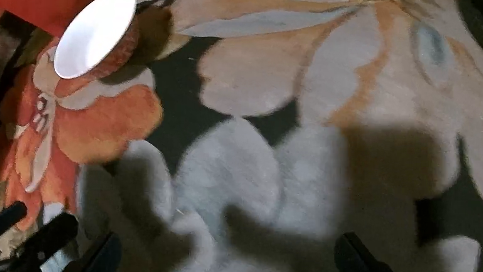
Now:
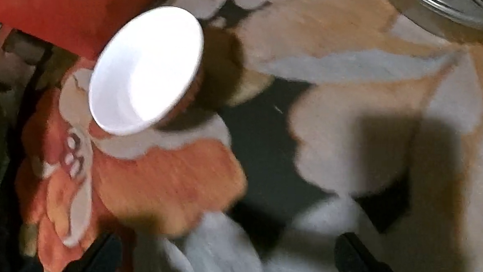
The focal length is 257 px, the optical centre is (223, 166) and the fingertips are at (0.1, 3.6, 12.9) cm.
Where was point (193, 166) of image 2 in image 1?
[126, 106]
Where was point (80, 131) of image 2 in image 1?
[47, 95]
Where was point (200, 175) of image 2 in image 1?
[131, 113]
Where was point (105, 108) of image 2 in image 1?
[66, 68]
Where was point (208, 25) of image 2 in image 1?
[151, 5]
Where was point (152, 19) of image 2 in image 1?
out of view
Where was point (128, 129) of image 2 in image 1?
[78, 76]
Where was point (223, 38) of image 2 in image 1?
[160, 13]
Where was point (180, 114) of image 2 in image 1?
[119, 68]
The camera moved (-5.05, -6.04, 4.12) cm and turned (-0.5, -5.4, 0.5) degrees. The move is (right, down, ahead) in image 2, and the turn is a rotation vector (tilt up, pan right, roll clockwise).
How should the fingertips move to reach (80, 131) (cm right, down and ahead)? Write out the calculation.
Match in image 1: (47, 95)
Lens distortion: too large to triangulate
Estimated depth ≈ 27.5 cm
Right of the camera ≈ -17.4 cm
Down from the camera ≈ -4.3 cm
From the fingertips = (right, down, depth) - fingertips = (-17.4, -4.3, 27.5) - (0.1, 3.6, 12.9) = (-17.5, -7.9, 14.6) cm
Would the fingertips close on that exact spot? no
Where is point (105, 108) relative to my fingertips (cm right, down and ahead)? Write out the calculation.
Match in image 1: (66, 68)
Lens distortion: too large to triangulate
Estimated depth ≈ 19.8 cm
Right of the camera ≈ -10.0 cm
Down from the camera ≈ -4.9 cm
From the fingertips = (right, down, depth) - fingertips = (-10.0, -4.9, 19.8) - (0.1, 3.6, 12.9) = (-10.1, -8.5, 6.9) cm
Would the fingertips close on that exact spot? no
